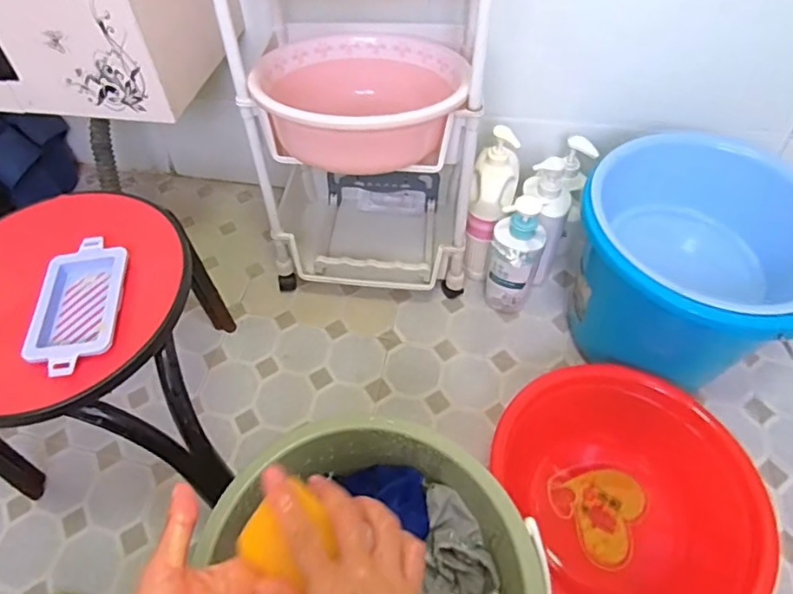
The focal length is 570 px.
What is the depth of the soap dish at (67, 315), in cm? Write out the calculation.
Opposite edges: (101, 236), (57, 377)
Actual size ≈ 15.0 cm
Apparent size = √((101 − 57)² + (377 − 236)²) = 148 px
Depth = focal length × actual size ÷ apparent size = 570 × 15.0 ÷ 148 = 57.8 cm
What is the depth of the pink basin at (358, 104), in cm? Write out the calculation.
Opposite edges: (247, 87), (469, 87)
Actual size ≈ 34.1 cm
Apparent size = 469 − 247 = 222 px
Depth = focal length × actual size ÷ apparent size = 570 × 34.1 ÷ 222 = 87.6 cm
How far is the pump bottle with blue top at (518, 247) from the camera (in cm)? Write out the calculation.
Opposite edges: (526, 195), (504, 313)
Actual size ≈ 20.2 cm
Apparent size = √((526 − 504)² + (313 − 195)²) = 120 px
Depth = focal length × actual size ÷ apparent size = 570 × 20.2 ÷ 120 = 96.0 cm
